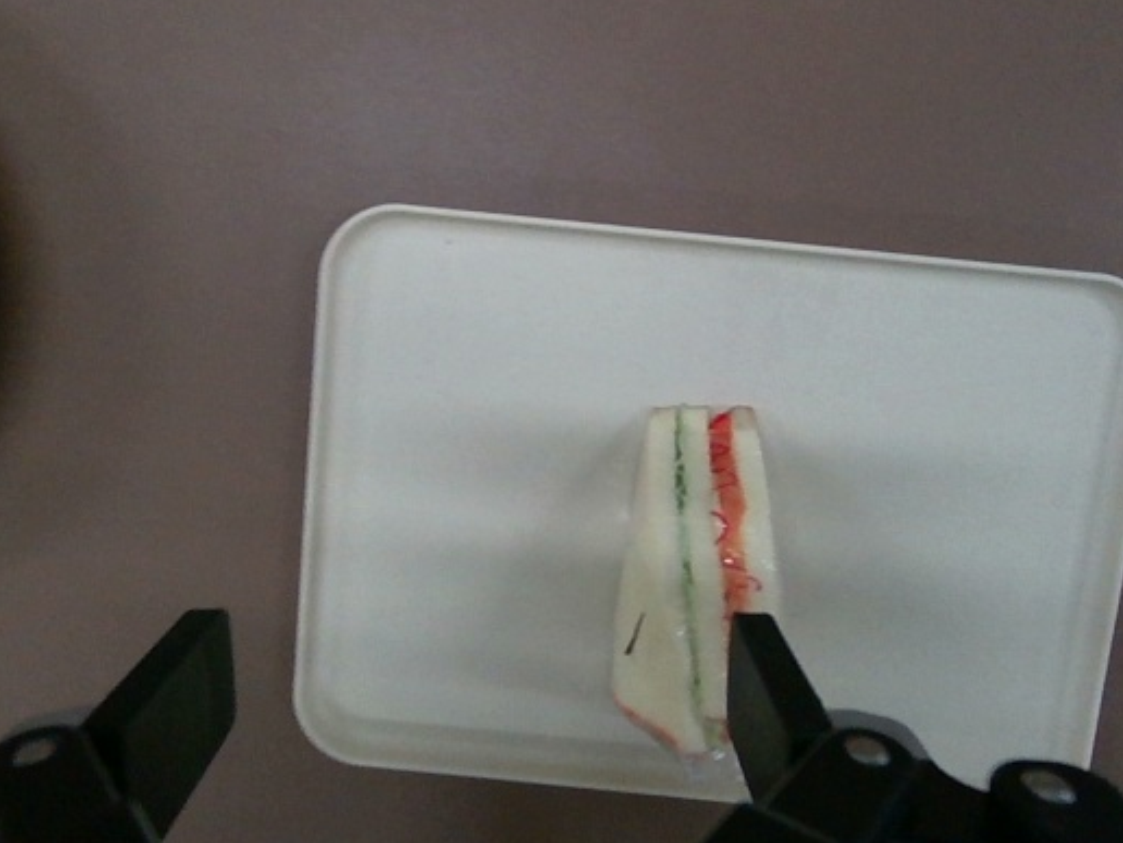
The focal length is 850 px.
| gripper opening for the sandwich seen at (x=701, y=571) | 65 mm |
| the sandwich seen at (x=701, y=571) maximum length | 147 mm |
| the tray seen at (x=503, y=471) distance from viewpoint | 394 mm |
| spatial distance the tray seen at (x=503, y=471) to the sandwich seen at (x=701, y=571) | 101 mm |
